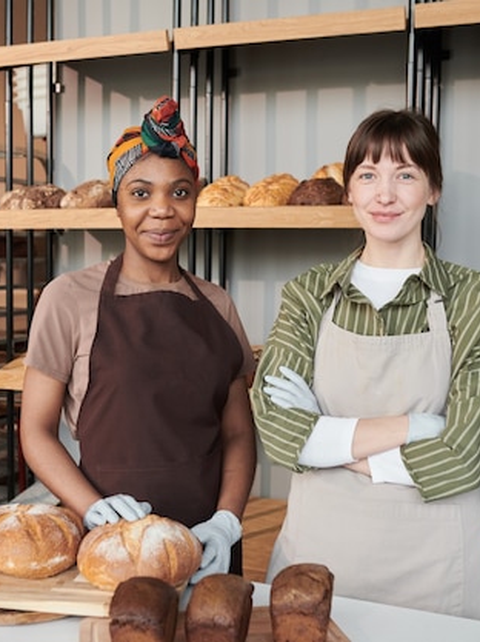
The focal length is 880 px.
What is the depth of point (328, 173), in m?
2.350
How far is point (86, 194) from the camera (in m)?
2.500
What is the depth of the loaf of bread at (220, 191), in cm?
236.3
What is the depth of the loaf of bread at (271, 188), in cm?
231.2
